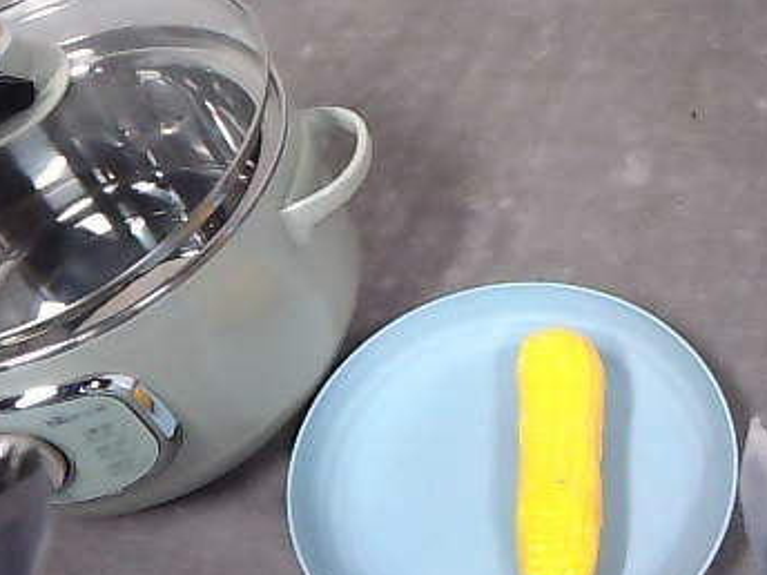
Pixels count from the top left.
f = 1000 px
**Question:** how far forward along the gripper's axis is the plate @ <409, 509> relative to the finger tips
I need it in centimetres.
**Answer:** 27.2 cm.

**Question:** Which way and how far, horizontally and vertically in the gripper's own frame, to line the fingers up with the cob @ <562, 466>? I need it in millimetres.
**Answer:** Right: 67 mm / down: 150 mm.

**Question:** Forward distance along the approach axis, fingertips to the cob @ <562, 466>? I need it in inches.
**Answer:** 9.6 in.

